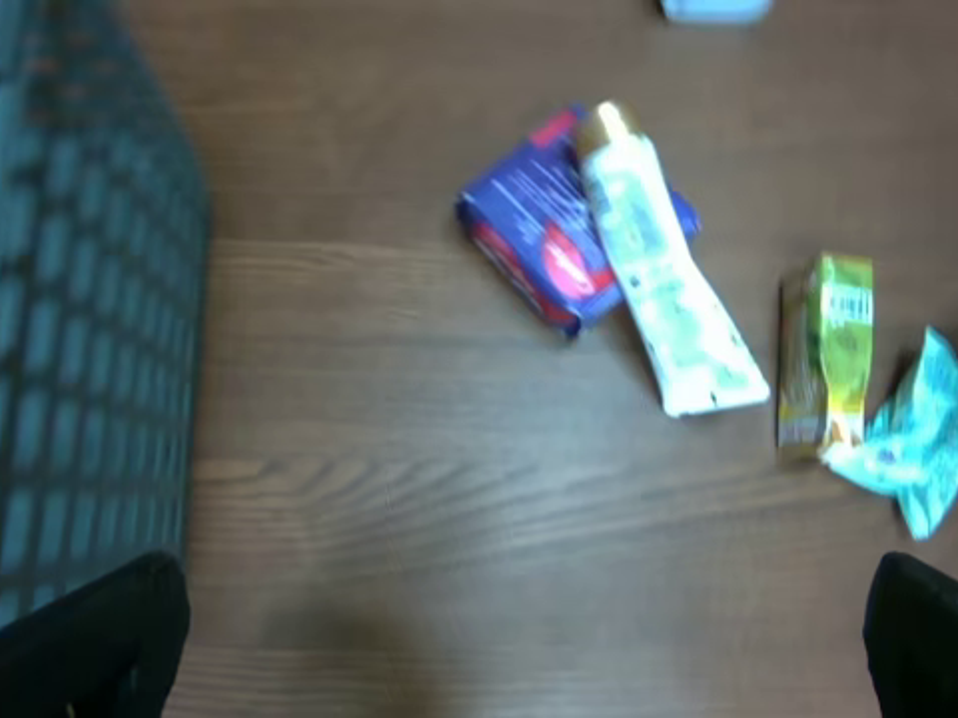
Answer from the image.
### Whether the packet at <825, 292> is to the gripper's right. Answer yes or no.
Yes.

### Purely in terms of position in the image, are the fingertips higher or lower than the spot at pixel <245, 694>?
Higher.

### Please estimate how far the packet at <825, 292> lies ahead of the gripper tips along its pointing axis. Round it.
Around 34 cm.

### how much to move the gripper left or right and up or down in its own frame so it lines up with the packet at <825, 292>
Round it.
21 cm right / 8 cm down.

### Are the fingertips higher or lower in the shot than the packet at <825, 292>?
Lower.

